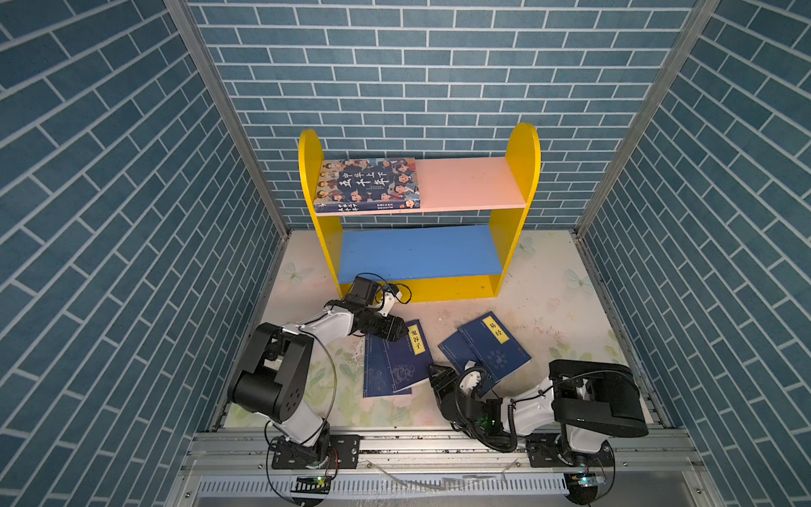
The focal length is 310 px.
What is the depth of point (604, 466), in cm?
70.8
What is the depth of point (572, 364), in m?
0.497
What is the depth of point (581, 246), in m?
1.265
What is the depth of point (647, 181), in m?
0.924
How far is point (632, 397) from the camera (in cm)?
46.1
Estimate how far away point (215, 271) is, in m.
0.861
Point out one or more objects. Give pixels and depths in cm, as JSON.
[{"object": "colourful illustrated history book", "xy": [365, 183], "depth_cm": 73.6}, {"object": "yellow pink blue bookshelf", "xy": [456, 245], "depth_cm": 102.8}]
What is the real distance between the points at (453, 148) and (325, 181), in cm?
46.0
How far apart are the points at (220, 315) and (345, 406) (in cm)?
44.2
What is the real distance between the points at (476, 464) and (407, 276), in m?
0.508
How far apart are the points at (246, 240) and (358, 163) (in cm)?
51.6
